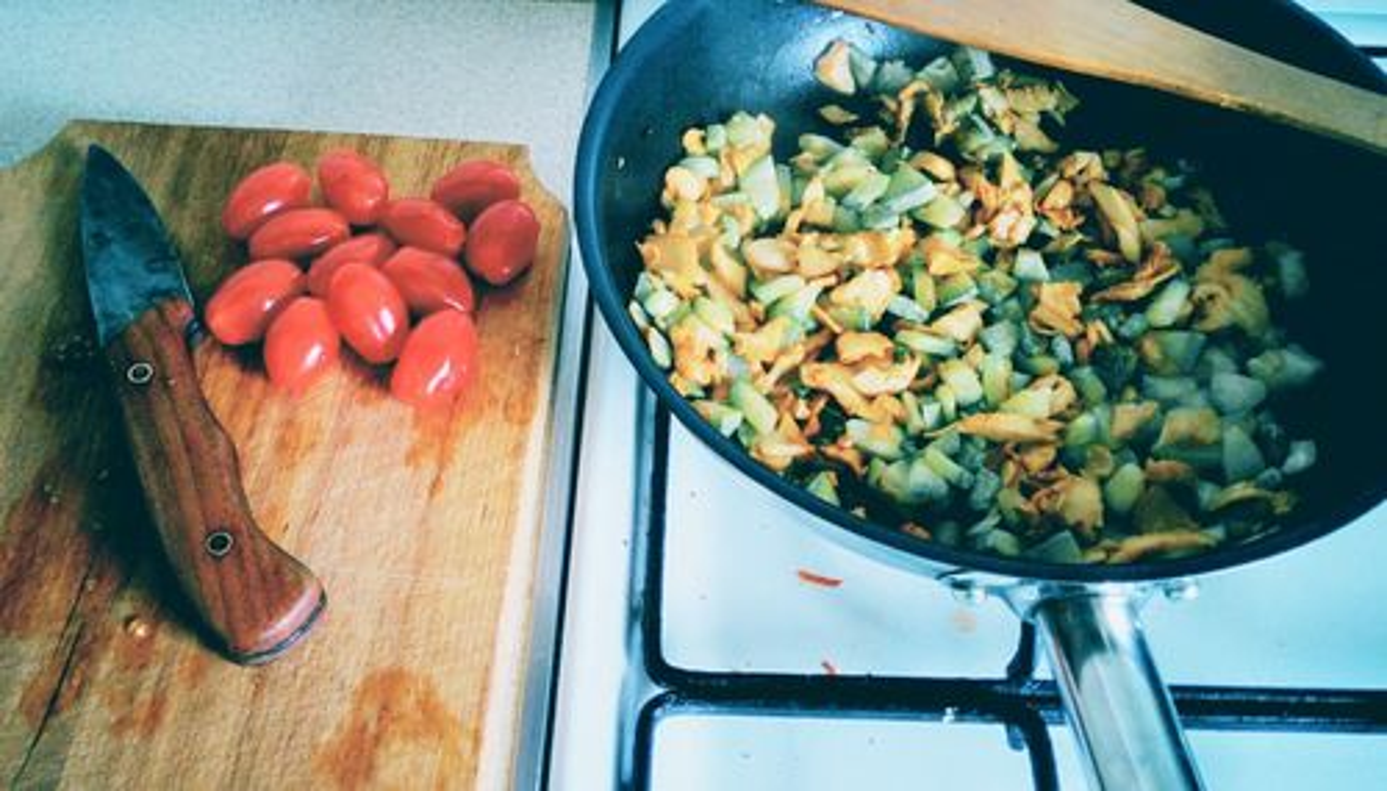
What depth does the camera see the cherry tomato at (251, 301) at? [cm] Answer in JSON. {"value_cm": 49.7}
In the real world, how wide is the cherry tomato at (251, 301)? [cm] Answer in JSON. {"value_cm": 2.1}
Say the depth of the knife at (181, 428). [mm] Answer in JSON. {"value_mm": 468}
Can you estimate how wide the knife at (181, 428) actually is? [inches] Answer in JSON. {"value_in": 1.2}
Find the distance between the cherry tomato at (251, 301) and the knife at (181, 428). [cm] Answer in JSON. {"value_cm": 5.5}
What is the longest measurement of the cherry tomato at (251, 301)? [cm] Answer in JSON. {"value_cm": 3.7}
